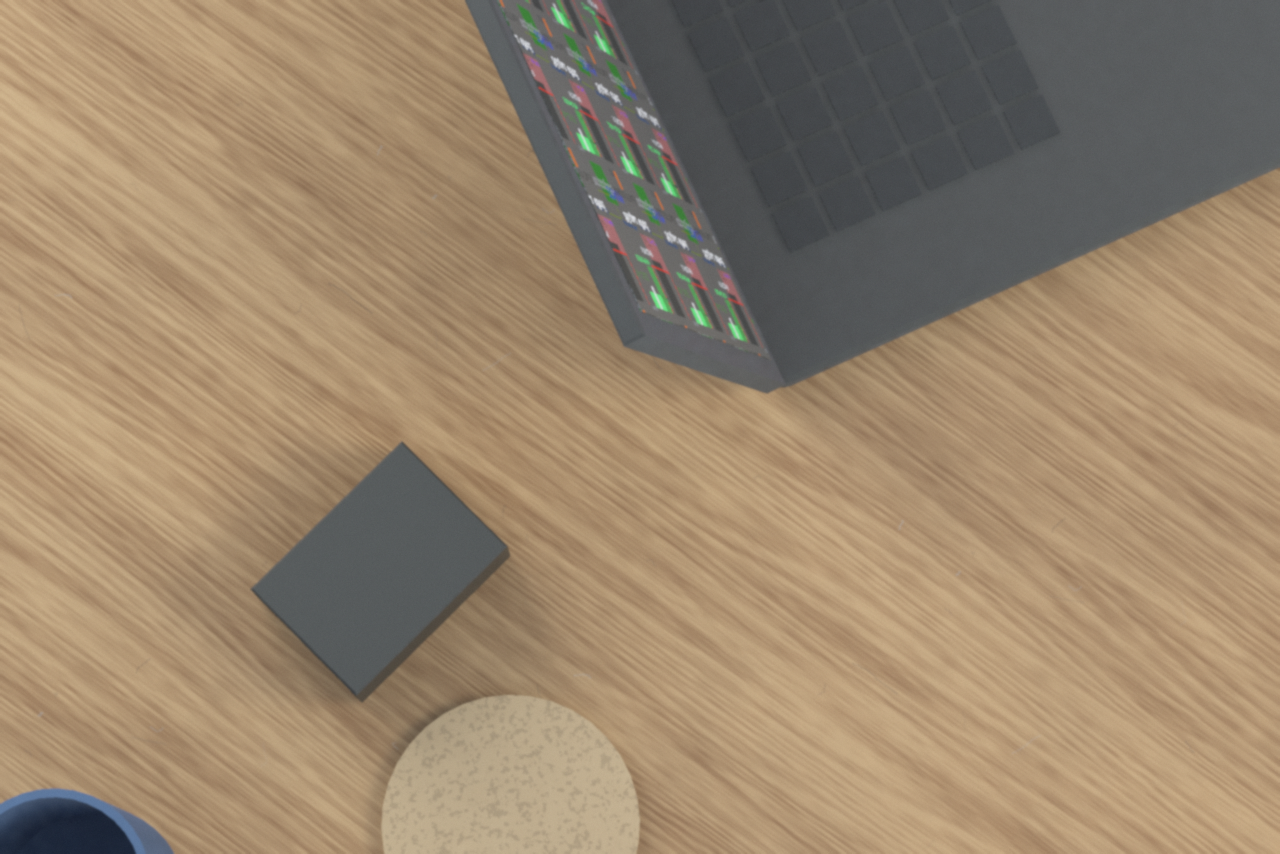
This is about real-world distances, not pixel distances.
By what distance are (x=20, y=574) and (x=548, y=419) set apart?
8.01 inches

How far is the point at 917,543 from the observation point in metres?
1.339

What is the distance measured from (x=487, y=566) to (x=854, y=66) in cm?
23.5

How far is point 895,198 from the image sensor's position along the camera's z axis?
4.423 ft

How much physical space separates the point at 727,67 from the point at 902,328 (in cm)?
11.9

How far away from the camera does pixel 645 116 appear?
132.0 cm

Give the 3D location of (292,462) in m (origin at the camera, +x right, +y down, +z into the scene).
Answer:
(-0.129, 0.013, 1.346)

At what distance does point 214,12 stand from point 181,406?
15.2 centimetres

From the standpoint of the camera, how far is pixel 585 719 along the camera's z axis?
132.5 centimetres

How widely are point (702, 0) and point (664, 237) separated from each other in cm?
15.6

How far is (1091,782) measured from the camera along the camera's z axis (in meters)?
1.324

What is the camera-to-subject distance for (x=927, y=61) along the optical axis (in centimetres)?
135.7

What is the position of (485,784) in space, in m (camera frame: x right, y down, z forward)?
(-0.056, 0.130, 1.321)

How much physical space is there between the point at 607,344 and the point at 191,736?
21.1 cm

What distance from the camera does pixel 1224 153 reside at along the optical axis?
1.351 m

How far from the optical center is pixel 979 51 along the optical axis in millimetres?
1357

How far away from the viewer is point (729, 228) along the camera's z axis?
1348 millimetres

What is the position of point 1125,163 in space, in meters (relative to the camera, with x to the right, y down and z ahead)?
(0.181, -0.098, 1.351)
